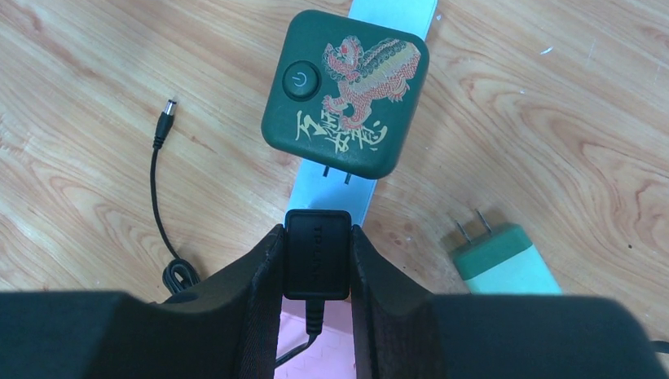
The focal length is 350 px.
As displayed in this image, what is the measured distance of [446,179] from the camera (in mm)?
213

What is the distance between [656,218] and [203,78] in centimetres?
28.6

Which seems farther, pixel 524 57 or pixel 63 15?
pixel 63 15

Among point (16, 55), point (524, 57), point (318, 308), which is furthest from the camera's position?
point (16, 55)

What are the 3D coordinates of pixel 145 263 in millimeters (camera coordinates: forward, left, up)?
(249, 135, -53)

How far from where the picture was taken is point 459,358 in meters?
0.031

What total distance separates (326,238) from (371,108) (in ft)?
0.168

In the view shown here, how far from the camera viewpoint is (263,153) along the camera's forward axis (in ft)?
0.755

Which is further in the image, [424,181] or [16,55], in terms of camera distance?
[16,55]

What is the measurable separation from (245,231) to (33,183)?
172 millimetres

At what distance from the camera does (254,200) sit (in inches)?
9.18

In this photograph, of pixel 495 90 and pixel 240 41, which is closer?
pixel 495 90

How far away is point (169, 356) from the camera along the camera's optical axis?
1.83 inches

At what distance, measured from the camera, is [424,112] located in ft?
0.697

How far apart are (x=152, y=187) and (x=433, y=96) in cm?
19.7

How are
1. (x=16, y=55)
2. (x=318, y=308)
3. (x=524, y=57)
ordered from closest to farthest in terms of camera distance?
1. (x=318, y=308)
2. (x=524, y=57)
3. (x=16, y=55)

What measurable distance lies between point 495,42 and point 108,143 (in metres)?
0.265

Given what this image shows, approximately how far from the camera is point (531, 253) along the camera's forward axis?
182 millimetres

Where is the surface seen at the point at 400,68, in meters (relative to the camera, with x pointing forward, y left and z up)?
(0.128, -0.024, 0.044)

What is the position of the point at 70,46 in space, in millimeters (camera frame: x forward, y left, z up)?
(247, 189, 103)

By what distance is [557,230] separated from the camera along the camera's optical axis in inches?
8.09

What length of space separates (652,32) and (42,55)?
15.40 inches

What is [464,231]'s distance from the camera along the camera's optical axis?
21.4 cm
